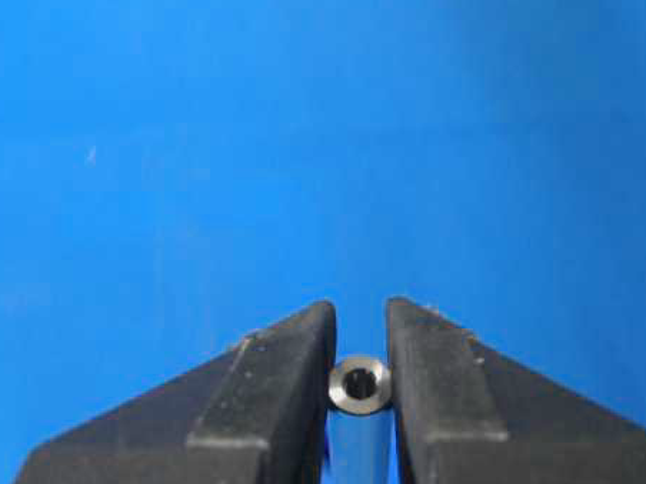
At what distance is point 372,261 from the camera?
320 mm

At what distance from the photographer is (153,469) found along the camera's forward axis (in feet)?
0.296

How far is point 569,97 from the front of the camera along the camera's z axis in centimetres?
38.4

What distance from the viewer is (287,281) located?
12.23 inches

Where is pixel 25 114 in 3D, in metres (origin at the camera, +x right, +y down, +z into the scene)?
(-0.109, -0.046, 0.348)

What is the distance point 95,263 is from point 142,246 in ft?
0.054

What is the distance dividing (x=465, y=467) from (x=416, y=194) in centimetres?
25.6

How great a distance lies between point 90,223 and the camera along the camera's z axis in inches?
12.52

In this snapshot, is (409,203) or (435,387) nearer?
(435,387)

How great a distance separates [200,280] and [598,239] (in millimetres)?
144

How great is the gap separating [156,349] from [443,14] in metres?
0.210

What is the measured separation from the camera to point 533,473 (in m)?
0.085

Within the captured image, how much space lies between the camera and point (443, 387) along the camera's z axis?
10.9 centimetres

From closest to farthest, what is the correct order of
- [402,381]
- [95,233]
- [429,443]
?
[429,443] < [402,381] < [95,233]

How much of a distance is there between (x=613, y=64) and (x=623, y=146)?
5.0cm

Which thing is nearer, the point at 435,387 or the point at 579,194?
the point at 435,387

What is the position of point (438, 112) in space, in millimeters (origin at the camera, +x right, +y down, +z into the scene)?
(46, -52, 372)

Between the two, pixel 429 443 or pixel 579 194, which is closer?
pixel 429 443

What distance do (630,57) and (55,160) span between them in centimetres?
24.4

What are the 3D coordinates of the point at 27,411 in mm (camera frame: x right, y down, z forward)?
(-86, 50, 272)

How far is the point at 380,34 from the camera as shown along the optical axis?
0.400m

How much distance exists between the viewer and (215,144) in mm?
348

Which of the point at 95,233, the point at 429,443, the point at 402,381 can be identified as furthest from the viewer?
the point at 95,233
